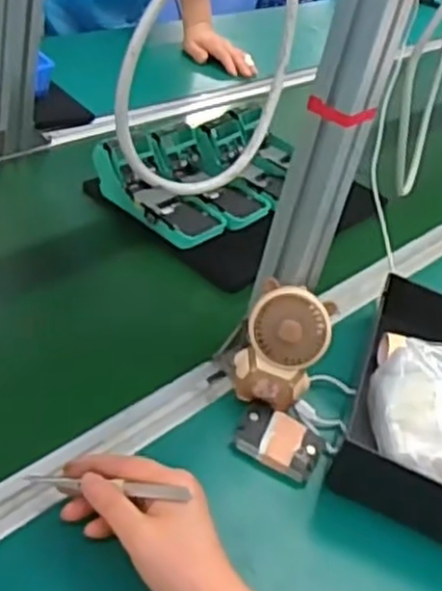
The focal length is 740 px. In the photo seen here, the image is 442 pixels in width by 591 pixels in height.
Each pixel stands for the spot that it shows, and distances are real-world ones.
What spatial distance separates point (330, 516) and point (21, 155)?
1.922 ft

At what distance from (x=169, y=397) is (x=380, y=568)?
8.29 inches

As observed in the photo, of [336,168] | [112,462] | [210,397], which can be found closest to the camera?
[112,462]

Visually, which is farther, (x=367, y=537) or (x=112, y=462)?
(x=367, y=537)

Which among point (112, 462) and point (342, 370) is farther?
point (342, 370)

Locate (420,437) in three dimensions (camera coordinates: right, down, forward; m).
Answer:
(0.148, 0.103, 0.599)

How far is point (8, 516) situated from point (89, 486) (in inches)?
2.67

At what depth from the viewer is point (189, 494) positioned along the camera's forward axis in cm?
50.9

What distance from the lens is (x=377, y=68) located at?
1.827 ft

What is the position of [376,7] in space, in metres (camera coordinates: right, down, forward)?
(0.115, -0.213, 0.531)

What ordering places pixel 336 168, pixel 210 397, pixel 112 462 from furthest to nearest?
pixel 210 397
pixel 336 168
pixel 112 462

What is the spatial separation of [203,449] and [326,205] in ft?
0.735

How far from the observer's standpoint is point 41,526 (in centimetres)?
53.8

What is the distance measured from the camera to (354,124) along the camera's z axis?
1.885 feet

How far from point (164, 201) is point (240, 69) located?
528 mm

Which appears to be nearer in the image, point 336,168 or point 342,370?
point 336,168

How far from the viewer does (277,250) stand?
0.661 metres

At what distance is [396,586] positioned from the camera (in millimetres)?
586

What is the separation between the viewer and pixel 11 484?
0.557 m

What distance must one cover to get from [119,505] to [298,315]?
8.75 inches

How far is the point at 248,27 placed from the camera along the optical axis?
5.173ft

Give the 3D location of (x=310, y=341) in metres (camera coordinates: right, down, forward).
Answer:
(0.073, 0.035, 0.642)

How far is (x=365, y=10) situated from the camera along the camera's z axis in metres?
0.535
